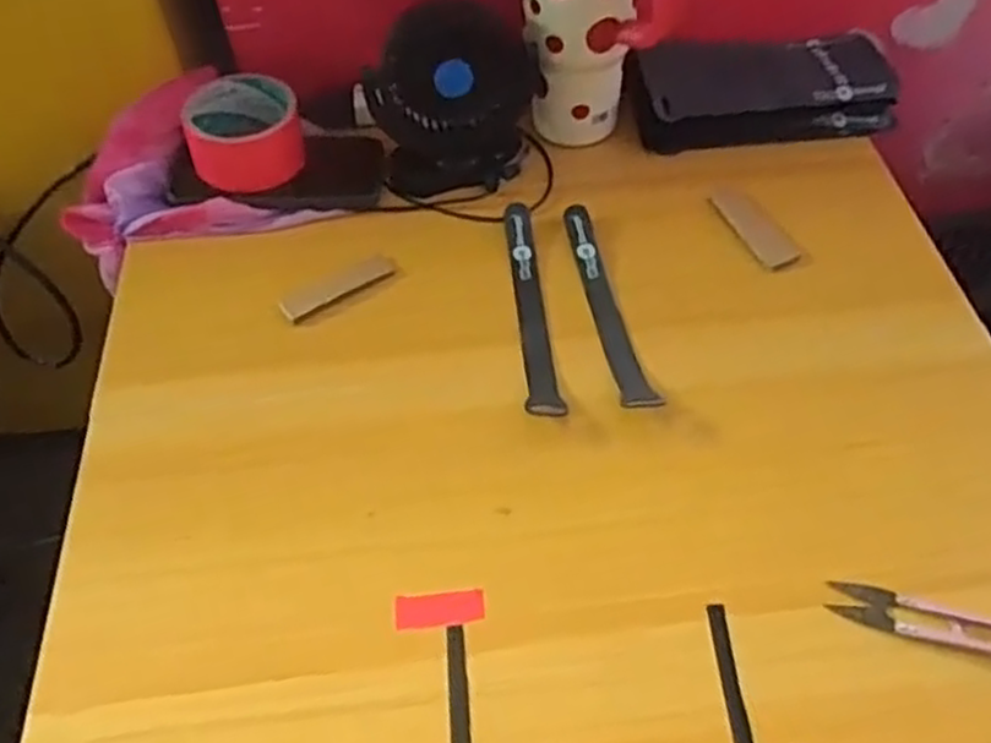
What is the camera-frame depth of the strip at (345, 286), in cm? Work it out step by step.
Edge pixels: (283, 316), (392, 260)
True size across the line of sight ≈ 8.7 cm
Size in pixels = √((392 − 283)² + (316 − 260)²) = 123 px
Focal length ≈ 890 px
Distance = focal length × true size / size in pixels = 890 × 8.7 / 123 = 63.0 cm
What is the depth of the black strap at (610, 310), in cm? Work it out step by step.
Edge pixels: (566, 209), (646, 408)
True size across the line of sight ≈ 14.8 cm
Size in pixels = √((646 − 566)² + (408 − 209)²) = 214 px
Distance = focal length × true size / size in pixels = 890 × 14.8 / 214 = 61.6 cm
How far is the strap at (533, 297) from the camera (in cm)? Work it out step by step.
Edge pixels: (507, 206), (548, 416)
True size across the line of sight ≈ 14.8 cm
Size in pixels = √((548 − 507)² + (416 − 206)²) = 214 px
Distance = focal length × true size / size in pixels = 890 × 14.8 / 214 = 61.6 cm
